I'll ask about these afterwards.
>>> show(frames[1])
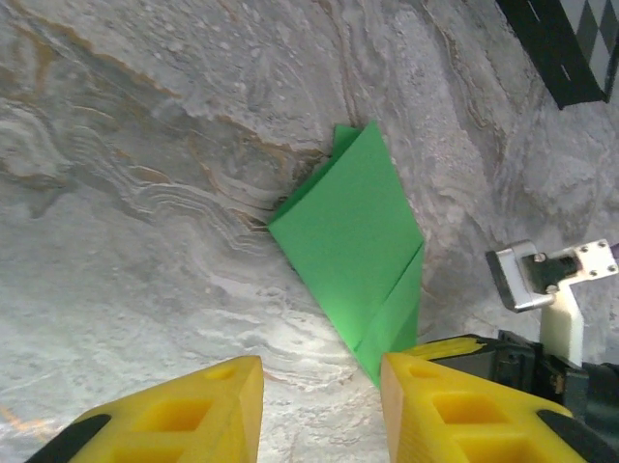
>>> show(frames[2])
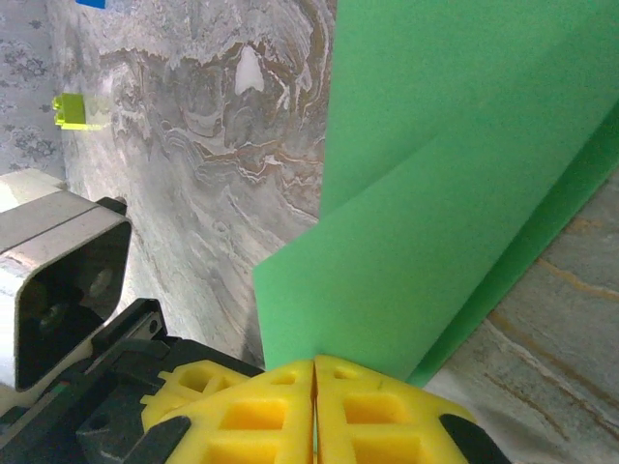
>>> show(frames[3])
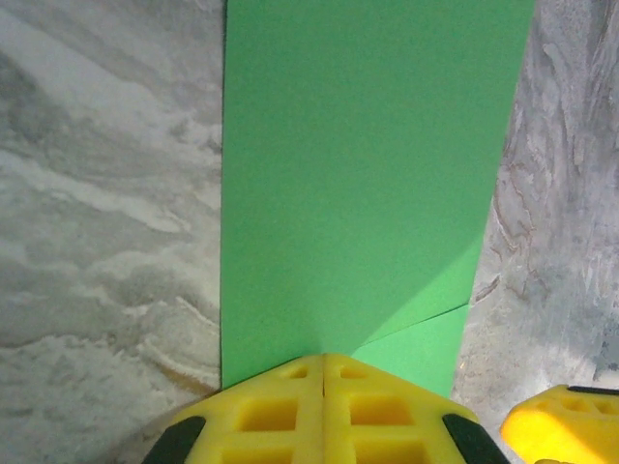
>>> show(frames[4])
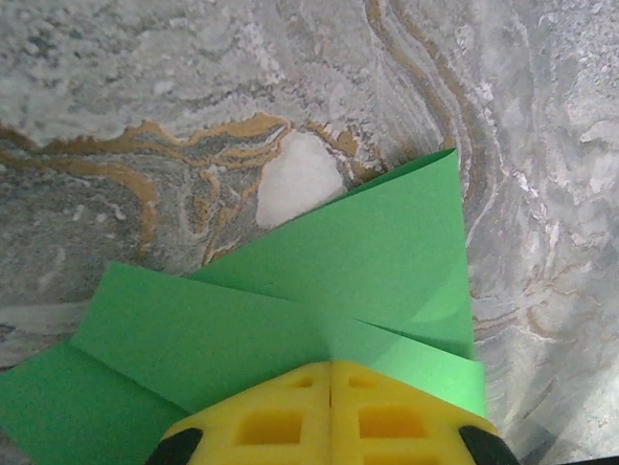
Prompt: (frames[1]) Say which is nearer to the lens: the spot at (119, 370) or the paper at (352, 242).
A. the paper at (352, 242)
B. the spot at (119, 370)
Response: B

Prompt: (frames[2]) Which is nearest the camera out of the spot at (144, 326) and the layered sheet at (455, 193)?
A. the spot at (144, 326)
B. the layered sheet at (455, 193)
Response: B

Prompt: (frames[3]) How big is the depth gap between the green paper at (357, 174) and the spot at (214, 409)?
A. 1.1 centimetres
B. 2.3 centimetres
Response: B

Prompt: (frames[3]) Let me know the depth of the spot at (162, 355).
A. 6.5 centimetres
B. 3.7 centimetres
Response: A

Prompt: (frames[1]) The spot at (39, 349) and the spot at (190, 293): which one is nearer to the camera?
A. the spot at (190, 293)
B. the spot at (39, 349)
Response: B

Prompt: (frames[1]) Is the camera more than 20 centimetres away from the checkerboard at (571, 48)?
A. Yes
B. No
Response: A

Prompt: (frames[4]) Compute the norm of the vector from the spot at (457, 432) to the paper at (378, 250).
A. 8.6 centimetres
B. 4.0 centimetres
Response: B

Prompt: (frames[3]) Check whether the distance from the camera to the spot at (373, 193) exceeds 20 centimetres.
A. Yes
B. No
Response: B

